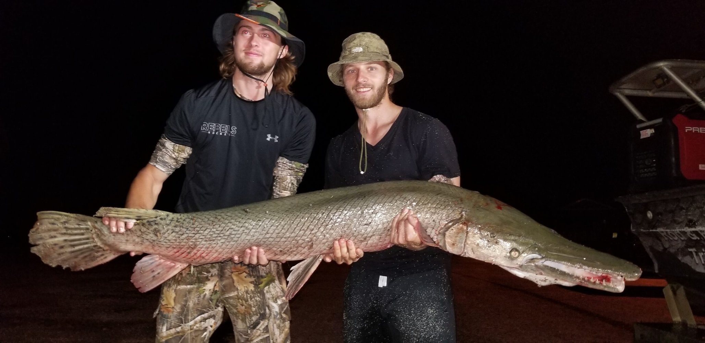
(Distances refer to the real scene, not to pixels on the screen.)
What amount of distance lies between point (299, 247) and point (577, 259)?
179cm

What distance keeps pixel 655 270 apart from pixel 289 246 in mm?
3984

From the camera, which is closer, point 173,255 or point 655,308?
point 173,255

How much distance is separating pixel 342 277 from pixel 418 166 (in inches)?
357

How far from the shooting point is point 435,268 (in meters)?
3.12

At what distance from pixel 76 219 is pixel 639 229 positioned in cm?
523

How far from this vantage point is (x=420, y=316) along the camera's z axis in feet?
9.71

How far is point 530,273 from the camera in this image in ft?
9.14

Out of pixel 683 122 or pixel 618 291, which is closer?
pixel 618 291

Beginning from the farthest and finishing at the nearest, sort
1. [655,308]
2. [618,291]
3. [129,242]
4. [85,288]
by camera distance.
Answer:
[85,288] → [655,308] → [129,242] → [618,291]

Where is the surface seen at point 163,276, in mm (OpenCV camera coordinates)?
(-1320, 733, 3148)

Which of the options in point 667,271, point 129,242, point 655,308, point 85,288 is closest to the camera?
point 129,242

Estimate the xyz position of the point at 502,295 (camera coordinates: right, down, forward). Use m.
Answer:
(2.81, 2.31, 8.42)

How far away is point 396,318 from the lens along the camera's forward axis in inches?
119

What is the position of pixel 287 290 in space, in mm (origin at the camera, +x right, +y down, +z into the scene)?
(-470, 855, 3227)

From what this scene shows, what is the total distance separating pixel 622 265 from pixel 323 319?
4.69 m

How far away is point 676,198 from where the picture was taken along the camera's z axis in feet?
14.0

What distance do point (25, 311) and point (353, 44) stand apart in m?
6.39

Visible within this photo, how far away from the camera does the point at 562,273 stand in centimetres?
268

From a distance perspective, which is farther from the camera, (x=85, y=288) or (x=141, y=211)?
(x=85, y=288)

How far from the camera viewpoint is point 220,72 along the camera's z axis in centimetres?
411

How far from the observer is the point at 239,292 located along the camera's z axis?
10.7ft

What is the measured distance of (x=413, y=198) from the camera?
304cm
